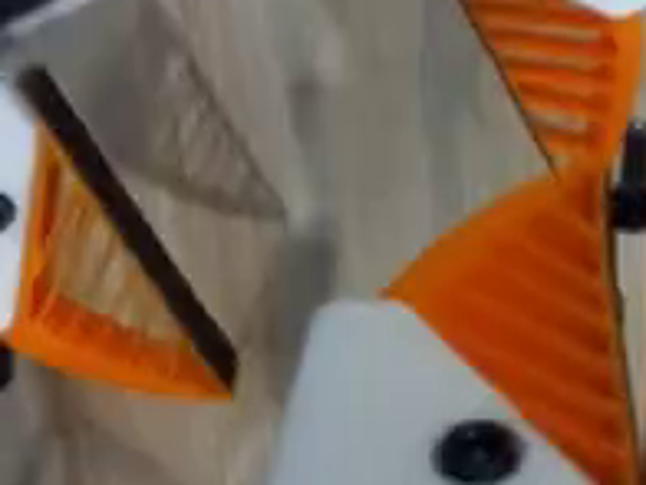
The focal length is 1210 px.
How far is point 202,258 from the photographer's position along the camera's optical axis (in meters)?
0.48

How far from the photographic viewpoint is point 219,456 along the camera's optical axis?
50.3 cm

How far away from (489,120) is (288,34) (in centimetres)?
7.9

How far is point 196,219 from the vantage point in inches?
18.51

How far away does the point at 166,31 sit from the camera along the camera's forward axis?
0.45 metres

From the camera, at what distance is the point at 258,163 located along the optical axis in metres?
0.46

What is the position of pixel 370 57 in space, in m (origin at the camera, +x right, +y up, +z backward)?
(0.017, 0.067, -0.445)

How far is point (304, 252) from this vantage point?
1.551 feet

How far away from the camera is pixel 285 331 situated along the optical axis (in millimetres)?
484

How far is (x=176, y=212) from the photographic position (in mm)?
470

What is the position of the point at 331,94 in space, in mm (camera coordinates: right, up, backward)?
(3, 54, -451)

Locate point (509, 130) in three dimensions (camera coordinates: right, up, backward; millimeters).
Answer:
(69, 42, -452)

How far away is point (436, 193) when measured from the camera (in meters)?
0.46
